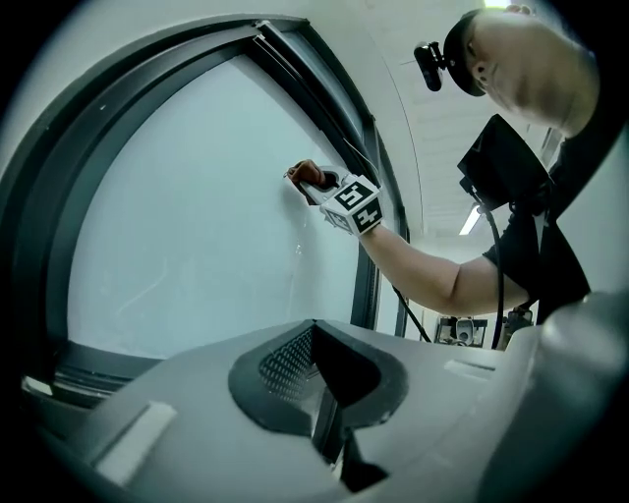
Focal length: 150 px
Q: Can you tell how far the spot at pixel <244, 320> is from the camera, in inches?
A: 10.1 in
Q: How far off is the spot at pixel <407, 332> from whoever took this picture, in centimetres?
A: 232.9 cm
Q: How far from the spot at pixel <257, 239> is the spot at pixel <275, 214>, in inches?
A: 3.0 in
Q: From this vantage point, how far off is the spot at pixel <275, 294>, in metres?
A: 0.322 m
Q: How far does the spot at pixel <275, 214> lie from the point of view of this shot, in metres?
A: 0.333 m
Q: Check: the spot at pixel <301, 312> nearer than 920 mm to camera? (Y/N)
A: Y
